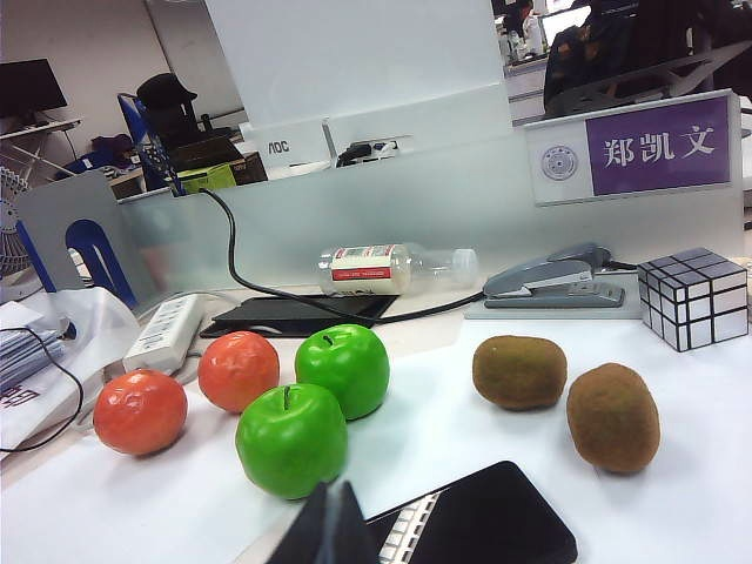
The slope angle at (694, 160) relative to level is 88 deg.
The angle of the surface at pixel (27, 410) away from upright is 86 deg.
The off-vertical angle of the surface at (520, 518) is 89 deg.
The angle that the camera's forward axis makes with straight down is 68 deg.
